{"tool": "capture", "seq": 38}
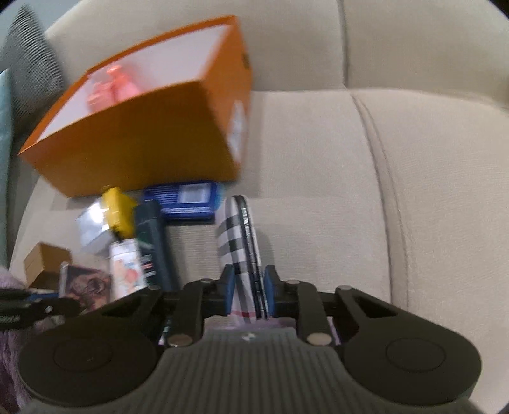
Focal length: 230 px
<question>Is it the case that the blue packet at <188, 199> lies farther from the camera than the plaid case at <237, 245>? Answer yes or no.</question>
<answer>Yes.</answer>
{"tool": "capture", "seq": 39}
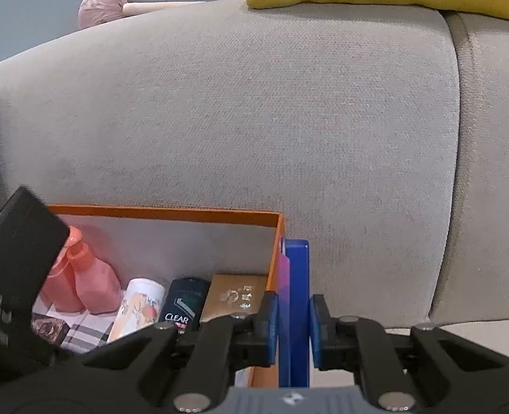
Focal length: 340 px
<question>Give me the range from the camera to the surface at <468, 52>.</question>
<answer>249 millimetres.</answer>
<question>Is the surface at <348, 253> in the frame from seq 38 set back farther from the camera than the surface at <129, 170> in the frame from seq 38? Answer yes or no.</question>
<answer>No.</answer>
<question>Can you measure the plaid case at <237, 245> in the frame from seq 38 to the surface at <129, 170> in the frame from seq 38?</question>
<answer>172 millimetres.</answer>
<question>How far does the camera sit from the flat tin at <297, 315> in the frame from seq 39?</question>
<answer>119 millimetres.</answer>
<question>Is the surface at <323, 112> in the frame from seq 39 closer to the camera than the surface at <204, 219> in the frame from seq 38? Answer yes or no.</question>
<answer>No.</answer>
